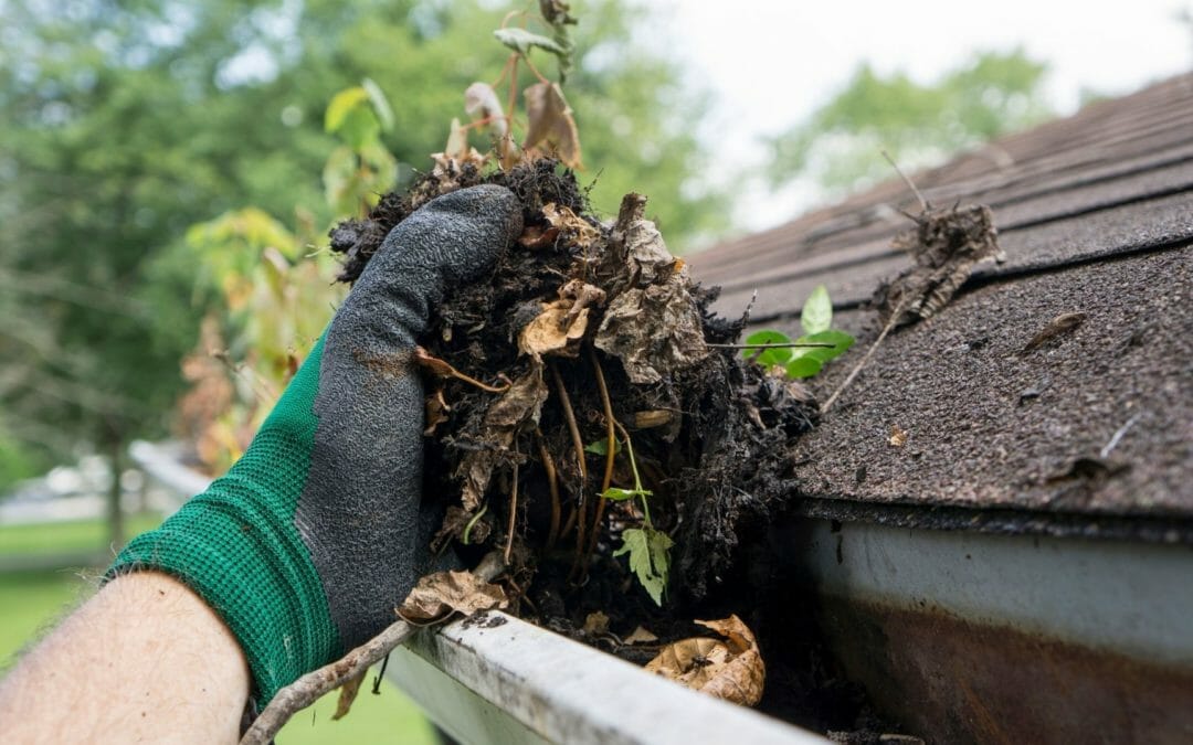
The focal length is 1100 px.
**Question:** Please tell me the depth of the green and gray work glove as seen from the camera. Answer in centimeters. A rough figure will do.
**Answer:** roughly 37 centimetres

